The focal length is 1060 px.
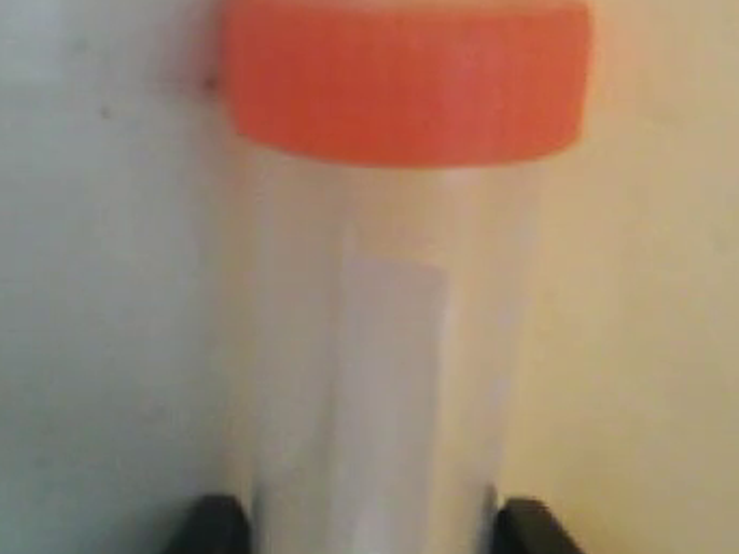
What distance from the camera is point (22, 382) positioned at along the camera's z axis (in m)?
0.10

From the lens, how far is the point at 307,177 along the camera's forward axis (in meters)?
0.10

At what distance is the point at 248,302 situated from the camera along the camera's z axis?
0.352ft

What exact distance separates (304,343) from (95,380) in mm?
20

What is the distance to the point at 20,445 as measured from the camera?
0.10 meters

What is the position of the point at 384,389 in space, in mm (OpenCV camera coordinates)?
(2, 11, 106)

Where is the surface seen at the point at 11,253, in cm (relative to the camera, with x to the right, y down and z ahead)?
(-3.1, -0.2, 9.3)

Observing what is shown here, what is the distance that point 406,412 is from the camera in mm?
107

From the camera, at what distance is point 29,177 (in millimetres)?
91

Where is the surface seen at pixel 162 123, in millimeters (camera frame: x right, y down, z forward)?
(-18, -14, 95)

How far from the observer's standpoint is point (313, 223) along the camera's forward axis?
0.10 metres

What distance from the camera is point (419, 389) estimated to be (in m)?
0.11

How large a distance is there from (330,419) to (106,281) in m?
0.03

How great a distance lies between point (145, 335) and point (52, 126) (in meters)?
0.02

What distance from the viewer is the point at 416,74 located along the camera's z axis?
0.09 metres
